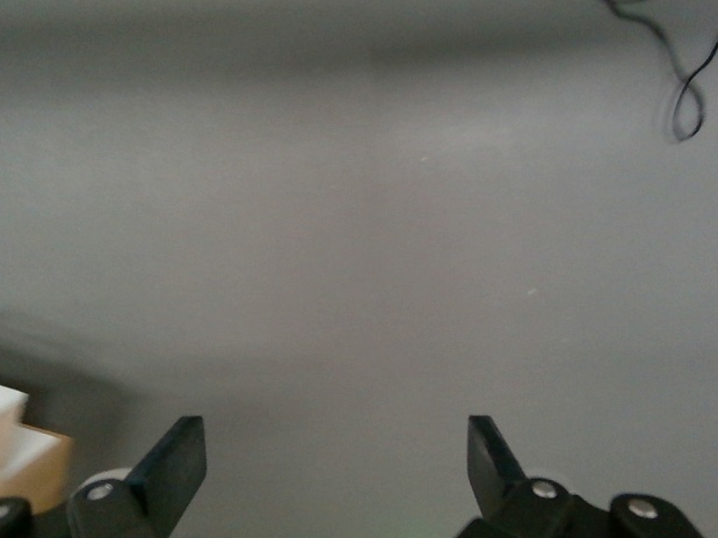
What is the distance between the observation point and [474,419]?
5.71 inches

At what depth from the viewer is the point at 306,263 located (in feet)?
2.017

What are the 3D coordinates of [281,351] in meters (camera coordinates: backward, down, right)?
(-0.631, 0.117, -0.109)

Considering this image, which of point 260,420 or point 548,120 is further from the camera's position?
point 260,420

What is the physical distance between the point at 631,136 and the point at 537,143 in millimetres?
125

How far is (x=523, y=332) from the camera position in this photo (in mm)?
626

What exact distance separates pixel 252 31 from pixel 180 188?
0.735 feet

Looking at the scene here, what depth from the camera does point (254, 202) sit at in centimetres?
60.4

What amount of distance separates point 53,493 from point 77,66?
587mm

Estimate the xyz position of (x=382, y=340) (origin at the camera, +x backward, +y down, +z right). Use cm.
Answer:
(-62.8, 10.0, 3.2)

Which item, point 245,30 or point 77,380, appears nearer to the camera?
point 245,30

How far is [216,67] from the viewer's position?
58.3 cm

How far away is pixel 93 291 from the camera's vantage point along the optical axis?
0.621 metres

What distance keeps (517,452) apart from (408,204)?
39.4 centimetres

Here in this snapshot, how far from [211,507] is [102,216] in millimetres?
451

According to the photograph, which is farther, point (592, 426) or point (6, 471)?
point (592, 426)

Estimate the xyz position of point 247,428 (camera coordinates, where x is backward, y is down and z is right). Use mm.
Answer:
(-646, 231, -161)

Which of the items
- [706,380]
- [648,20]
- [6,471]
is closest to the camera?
[6,471]

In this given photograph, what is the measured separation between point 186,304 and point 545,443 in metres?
0.552

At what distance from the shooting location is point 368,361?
632 mm

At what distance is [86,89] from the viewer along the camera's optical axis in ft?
1.924

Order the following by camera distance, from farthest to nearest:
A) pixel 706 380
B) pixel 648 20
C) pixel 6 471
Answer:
pixel 706 380
pixel 648 20
pixel 6 471

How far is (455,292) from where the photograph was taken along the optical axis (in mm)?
619
